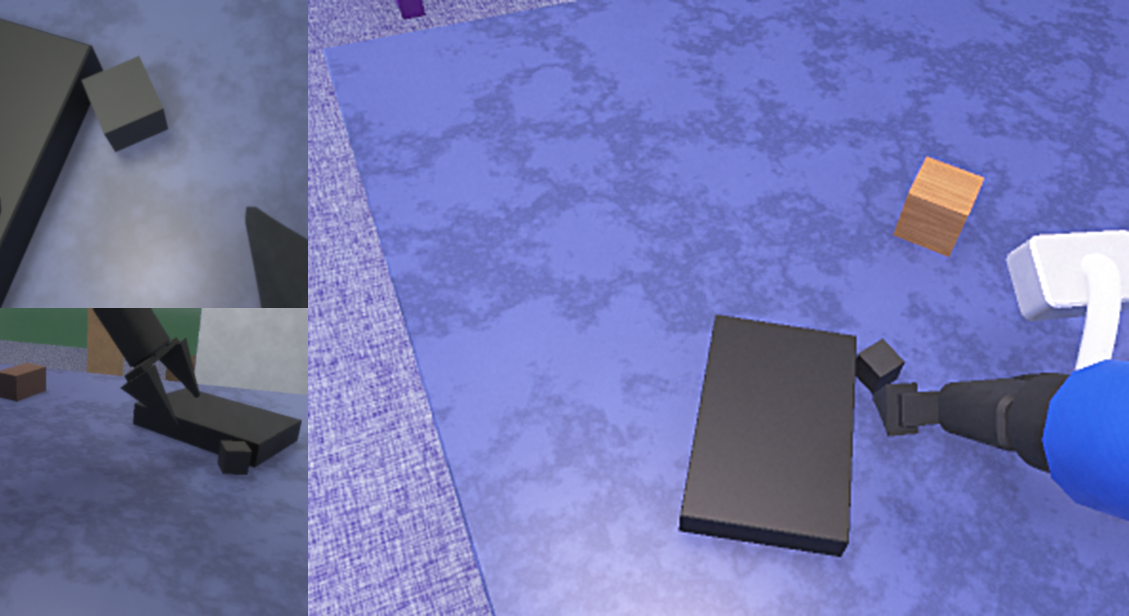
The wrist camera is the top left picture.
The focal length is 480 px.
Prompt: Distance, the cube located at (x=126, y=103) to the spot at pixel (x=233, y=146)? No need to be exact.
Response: about 0.05 m

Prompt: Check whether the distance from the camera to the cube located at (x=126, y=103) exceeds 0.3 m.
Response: no

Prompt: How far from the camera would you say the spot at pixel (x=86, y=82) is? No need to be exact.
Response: about 0.18 m

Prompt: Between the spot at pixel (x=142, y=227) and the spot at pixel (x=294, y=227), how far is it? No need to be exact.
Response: about 0.06 m

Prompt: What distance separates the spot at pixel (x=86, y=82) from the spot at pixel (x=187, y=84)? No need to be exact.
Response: about 0.05 m

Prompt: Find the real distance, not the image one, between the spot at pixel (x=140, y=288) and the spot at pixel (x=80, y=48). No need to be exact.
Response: about 0.09 m

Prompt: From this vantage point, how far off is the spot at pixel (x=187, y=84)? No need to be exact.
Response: about 0.20 m

